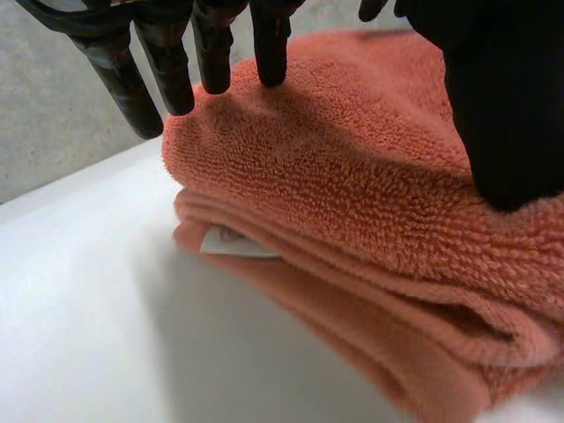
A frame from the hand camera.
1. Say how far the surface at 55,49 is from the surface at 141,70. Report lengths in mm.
around 117 mm
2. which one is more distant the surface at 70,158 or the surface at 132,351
the surface at 70,158
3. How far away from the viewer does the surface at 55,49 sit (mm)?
around 492 mm
